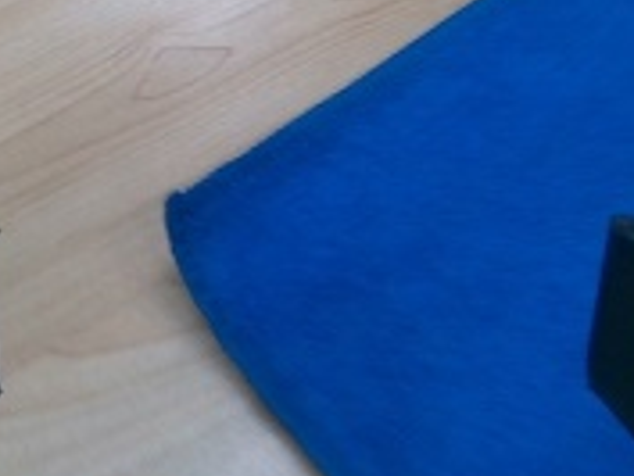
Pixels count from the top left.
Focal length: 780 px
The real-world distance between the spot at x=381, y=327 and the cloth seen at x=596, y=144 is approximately 8 cm.
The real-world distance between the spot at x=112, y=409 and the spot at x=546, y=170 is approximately 12 cm.
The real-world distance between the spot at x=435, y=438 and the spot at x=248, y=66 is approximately 11 cm.
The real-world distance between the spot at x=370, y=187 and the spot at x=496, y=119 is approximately 4 cm.
